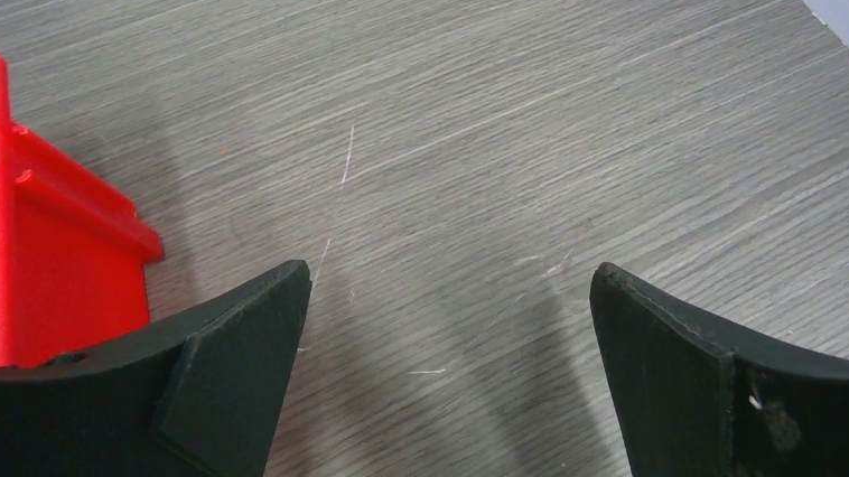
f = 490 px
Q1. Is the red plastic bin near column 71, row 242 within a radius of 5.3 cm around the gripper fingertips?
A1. No.

